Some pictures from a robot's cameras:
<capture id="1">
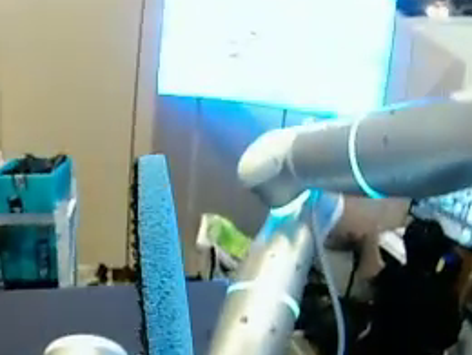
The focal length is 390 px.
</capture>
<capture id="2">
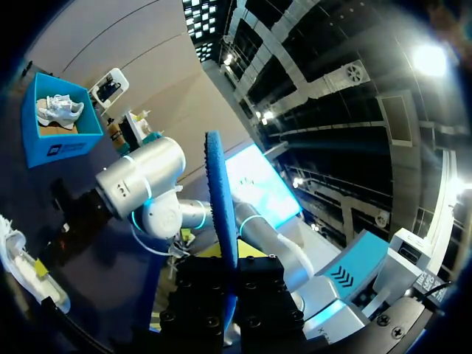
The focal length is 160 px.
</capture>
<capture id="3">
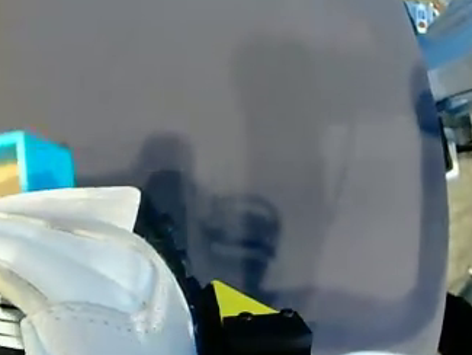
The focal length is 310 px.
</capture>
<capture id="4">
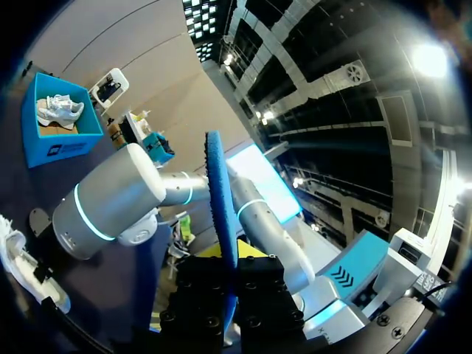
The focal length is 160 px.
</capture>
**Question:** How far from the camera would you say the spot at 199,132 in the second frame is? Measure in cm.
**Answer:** The depth is 219 centimeters.

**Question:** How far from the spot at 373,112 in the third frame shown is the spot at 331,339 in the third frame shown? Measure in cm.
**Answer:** Close to 38 centimeters.

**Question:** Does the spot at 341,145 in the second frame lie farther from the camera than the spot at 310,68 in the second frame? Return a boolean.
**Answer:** true

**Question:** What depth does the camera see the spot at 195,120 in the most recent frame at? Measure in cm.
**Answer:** 217 centimeters or so.

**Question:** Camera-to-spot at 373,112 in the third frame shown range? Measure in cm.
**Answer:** The camera is 47 centimeters from the spot at 373,112 in the third frame shown.

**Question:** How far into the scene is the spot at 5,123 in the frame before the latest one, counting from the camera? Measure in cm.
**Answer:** The depth is 35 centimeters.

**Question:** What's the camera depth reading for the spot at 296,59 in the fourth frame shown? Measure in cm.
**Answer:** That's 352 centimeters.

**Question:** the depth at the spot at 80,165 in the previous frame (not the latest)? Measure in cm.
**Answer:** That's 37 centimeters.

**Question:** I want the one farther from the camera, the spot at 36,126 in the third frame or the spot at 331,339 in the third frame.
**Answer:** The spot at 331,339 in the third frame, by depth.

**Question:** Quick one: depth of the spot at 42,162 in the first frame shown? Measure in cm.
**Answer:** I'd estimate 155 centimeters.

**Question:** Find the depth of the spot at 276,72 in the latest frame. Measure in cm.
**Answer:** Looks like 454 centimeters.

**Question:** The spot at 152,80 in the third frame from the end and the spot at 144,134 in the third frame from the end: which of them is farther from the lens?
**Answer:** Looks like the spot at 152,80 in the third frame from the end.

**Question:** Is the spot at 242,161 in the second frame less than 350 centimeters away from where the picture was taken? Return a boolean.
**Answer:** true

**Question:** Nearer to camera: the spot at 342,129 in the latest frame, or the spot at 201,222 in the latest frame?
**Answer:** Looks like the spot at 201,222 in the latest frame.

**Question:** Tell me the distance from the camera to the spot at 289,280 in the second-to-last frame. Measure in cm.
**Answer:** 43 centimeters from the camera.

